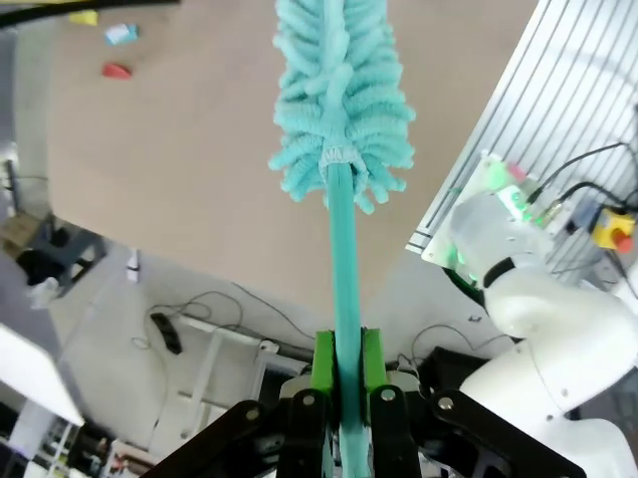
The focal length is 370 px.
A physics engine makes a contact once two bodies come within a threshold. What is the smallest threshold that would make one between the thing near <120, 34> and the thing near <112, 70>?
1.0 in
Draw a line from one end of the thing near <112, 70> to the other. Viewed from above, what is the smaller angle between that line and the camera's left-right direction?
16 deg
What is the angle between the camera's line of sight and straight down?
35 deg
